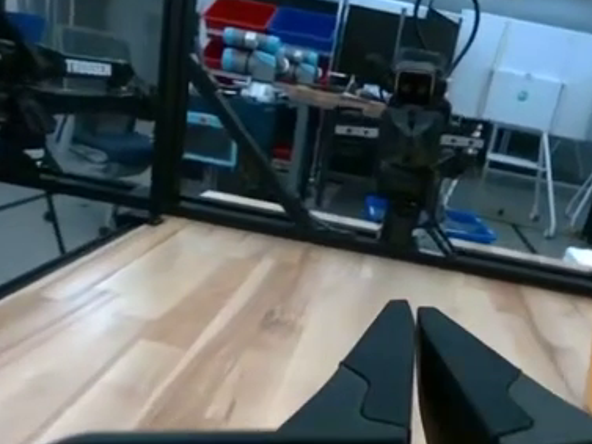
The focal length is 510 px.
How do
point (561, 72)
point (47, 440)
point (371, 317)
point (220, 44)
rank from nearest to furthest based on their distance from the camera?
point (47, 440) < point (371, 317) < point (220, 44) < point (561, 72)

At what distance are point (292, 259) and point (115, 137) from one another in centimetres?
267.9

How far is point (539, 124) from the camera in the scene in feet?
14.652

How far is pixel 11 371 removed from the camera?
0.400 metres

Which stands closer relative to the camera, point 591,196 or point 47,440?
point 47,440

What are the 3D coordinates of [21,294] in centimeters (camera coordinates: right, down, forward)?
(-25.6, 6.9, 51.5)

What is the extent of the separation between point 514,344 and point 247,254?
353 millimetres

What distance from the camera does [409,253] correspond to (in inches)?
29.33

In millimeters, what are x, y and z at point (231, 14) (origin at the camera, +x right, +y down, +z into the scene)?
(-451, -1511, 3852)

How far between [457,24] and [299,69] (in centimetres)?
199.8

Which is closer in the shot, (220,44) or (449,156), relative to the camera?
(449,156)

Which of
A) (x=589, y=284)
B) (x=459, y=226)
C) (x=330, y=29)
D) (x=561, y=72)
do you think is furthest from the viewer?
(x=561, y=72)

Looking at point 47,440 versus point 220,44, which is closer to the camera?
point 47,440

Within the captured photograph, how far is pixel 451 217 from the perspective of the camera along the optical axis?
2420 mm

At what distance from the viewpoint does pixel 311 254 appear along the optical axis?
0.717 metres

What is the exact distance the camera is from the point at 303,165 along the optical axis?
2.687 metres

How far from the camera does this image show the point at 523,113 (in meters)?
4.481

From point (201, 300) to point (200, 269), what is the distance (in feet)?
0.268

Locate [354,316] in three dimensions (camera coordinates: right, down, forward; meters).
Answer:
(0.065, 0.103, 0.551)

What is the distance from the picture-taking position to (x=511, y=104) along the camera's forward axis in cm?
449.7

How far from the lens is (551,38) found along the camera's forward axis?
428.3 centimetres

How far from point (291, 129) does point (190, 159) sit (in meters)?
0.575

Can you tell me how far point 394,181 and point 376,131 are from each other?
0.456 feet
